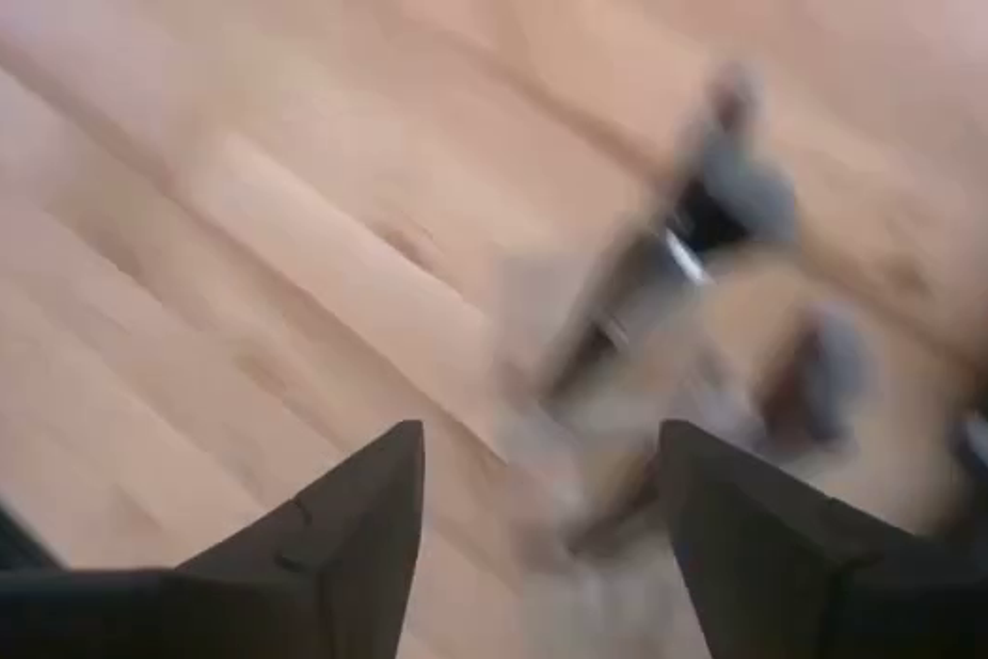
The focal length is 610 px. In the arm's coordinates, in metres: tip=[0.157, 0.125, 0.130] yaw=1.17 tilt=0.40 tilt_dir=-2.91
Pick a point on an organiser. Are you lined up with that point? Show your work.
Organiser: pixel (663, 358)
Spot straight below the gripper: (601, 370)
Offset right in the image ≈ 0.025 m
Offset up in the image ≈ 0.005 m
Image right, in the arm's axes = (cos(yaw), sin(yaw)) = (cos(1.17), sin(1.17)) = (0.390, 0.921)
Image up, in the arm's axes = (-sin(yaw), cos(yaw)) = (-0.921, 0.390)
Move = offset right * image right + offset up * image up = 0.025 * (0.390, 0.921) + 0.005 * (-0.921, 0.390) = (0.005, 0.025) m
New position = tip + move = (0.157, 0.125) + (0.005, 0.025) = (0.162, 0.150) m
Distance to move = sqrt(0.005^2 + 0.025^2) = 0.025 m
Lined up (within 0.02 m)? 0.025 >= 0.02, so no
